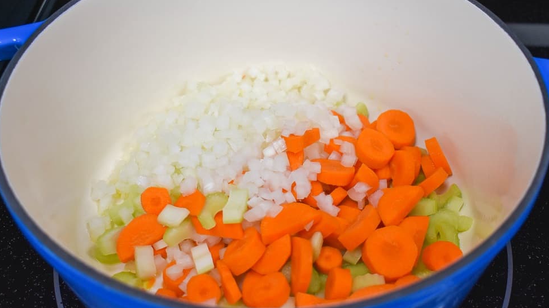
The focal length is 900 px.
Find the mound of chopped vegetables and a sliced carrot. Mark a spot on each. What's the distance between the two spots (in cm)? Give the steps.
Mound of chopped vegetables: at (294, 219), depth ~ 48.1 cm
Sliced carrot: at (301, 264), depth ~ 46.4 cm
Gap in the image plane ~ 2.2 cm
Depth gap = 48.1 - 46.4 = 1.7 cm
Distance = sqrt(gap in the image plane**2 + depth gap**2) = sqrt(2.2**2 + 1.7**2) = 2.8 cm
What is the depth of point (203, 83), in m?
0.577
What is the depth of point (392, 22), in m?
0.537
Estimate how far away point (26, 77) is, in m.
0.460
